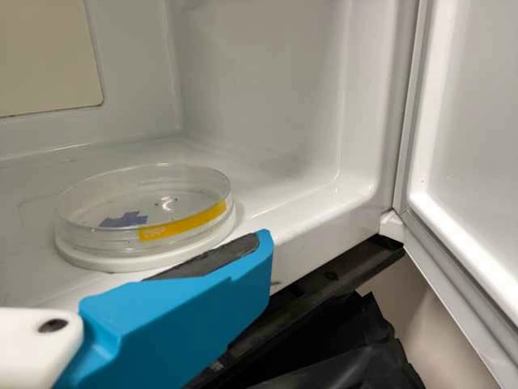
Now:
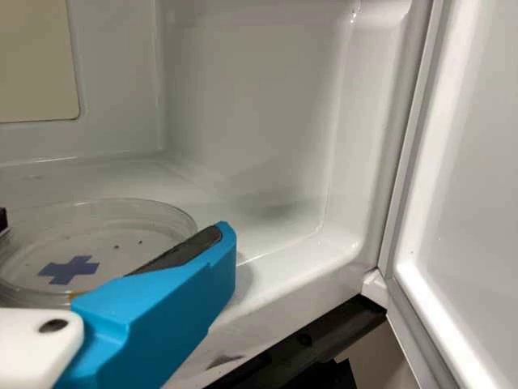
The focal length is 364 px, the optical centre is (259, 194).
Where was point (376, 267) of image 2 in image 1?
[391, 208]
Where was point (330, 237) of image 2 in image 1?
[347, 185]
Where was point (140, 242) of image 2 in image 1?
[176, 199]
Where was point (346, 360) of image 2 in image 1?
[370, 293]
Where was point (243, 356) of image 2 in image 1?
[279, 282]
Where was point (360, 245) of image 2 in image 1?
[375, 187]
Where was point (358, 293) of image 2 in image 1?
[376, 233]
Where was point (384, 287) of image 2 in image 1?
[400, 223]
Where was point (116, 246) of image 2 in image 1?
[156, 204]
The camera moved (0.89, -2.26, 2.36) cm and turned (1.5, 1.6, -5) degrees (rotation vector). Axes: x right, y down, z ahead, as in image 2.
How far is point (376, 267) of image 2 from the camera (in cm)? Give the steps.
In image 1: (391, 208)
Lens distortion: small
With the camera's turn undone = (391, 208) rotated by (-1.5, -1.6, 5) degrees = (378, 228)
Disparity in y = 228 − 267 = -39 px
Pixels from centre = 228 − 194 = 34 px
Depth = (focal length × move down − pixels from centre × move ahead) ÷ disparity = (364 × (-2.26) − 34 × 2.36) ÷ (-39) = (-822.64 − 80.24) ÷ (-39) = -902.88 ÷ (-39) = 23.2 cm
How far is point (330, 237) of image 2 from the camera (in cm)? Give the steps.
In image 1: (347, 185)
Lens distortion: small
With the camera's turn undone = (347, 185) rotated by (-1.5, -1.6, 5) degrees = (336, 202)
Disparity in y = 202 − 237 = -35 px
Pixels from centre = 202 − 194 = 8 px
Depth = (focal length × move down − pixels from centre × move ahead) ÷ disparity = (364 × (-2.26) − 8 × 2.36) ÷ (-35) = (-822.64 − 18.88) ÷ (-35) = -841.52 ÷ (-35) = 24.0 cm
